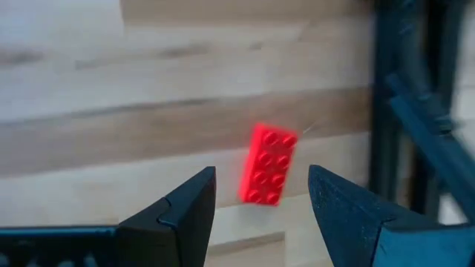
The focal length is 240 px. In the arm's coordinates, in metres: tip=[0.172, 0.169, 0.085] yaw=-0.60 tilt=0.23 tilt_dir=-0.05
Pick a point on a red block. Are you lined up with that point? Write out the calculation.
Red block: pixel (274, 140)
Going straight down, the gripper lands at: (231, 127)
Gap right in the image ≈ 0.032 m
Gap up in the image ≈ -0.008 m
Image right, in the arm's axes = (cos(yaw), sin(yaw)) = (cos(-0.60), sin(-0.60)) = (0.825, -0.565)
Image up, in the arm's axes = (-sin(yaw), cos(yaw)) = (0.565, 0.825)
Move = gap right × image right + gap up × image up = 0.032 × (0.825, -0.565) + (-0.008) × (0.565, 0.825) = (0.022, -0.025) m
Goal = tip + move = (0.172, 0.169) + (0.022, -0.025) = (0.194, 0.144) m
Distance to move = √(0.022² + (-0.025)²) = 0.033 m
Lined up (within 0.02 m)? 0.033 ≥ 0.02, so no
